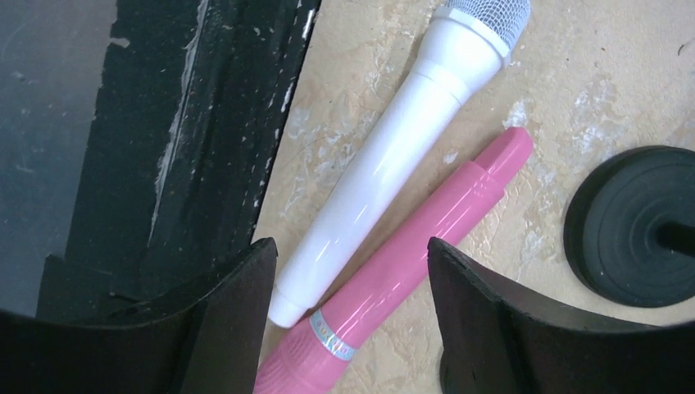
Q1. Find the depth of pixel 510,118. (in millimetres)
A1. 229 mm

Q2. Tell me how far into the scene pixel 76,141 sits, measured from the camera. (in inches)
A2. 8.7 in

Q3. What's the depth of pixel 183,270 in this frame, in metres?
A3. 0.238 m

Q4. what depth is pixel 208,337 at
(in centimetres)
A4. 7.1 cm

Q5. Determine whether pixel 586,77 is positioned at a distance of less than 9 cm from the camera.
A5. no

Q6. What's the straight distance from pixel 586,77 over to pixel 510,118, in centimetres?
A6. 5.4 cm

